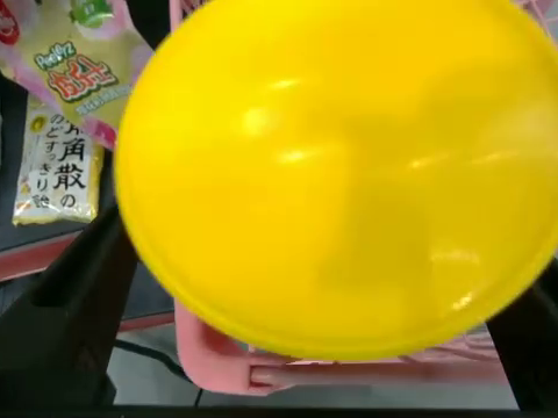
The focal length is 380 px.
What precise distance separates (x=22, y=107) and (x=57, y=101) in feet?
0.905

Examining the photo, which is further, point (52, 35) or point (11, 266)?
point (11, 266)

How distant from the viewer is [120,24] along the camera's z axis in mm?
297

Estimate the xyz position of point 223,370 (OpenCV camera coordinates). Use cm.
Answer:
(-2.1, 6.0, 14.1)

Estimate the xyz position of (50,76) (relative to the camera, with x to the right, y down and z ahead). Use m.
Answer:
(-0.215, -0.126, 0.351)

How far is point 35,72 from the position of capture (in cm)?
35.1

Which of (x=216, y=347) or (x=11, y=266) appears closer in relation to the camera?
(x=216, y=347)

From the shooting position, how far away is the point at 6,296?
0.984 meters

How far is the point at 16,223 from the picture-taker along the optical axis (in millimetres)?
483

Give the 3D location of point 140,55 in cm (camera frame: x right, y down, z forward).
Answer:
(-11.8, -13.1, 32.0)

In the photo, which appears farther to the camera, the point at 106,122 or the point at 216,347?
the point at 106,122

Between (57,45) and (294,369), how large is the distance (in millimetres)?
338

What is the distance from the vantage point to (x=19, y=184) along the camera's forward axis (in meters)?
0.487

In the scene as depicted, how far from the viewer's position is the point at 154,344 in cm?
92.5

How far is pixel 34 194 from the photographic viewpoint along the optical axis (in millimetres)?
470

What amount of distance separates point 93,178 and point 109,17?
0.224m

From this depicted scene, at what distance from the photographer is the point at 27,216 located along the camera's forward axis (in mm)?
475

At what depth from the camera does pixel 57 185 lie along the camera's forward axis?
46.6 centimetres

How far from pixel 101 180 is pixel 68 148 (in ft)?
0.206

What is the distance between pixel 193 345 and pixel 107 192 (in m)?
0.383

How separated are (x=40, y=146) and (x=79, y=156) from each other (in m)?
0.068

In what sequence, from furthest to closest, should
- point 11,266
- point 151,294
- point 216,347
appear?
point 151,294 → point 11,266 → point 216,347

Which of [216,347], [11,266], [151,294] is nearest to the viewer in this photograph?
[216,347]
